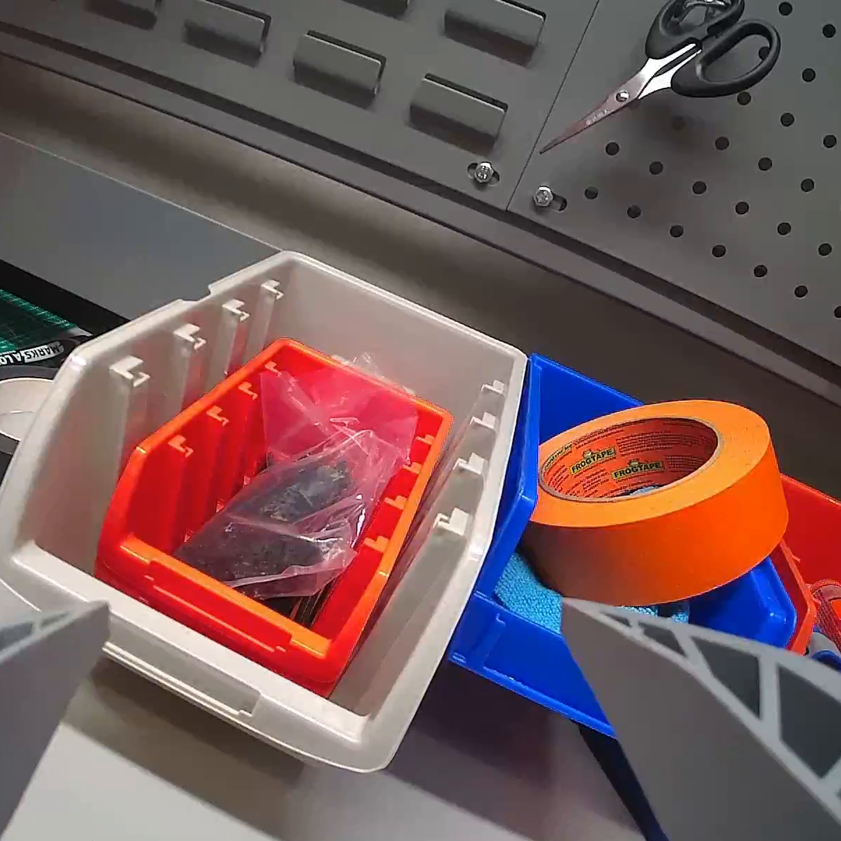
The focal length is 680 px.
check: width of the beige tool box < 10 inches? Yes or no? yes
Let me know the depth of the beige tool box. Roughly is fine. approximately 8 inches
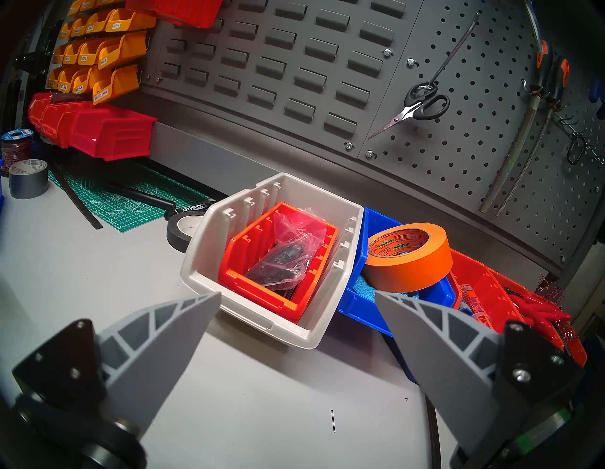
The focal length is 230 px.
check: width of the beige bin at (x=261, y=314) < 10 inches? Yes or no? yes
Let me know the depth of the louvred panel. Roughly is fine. approximately 14 inches
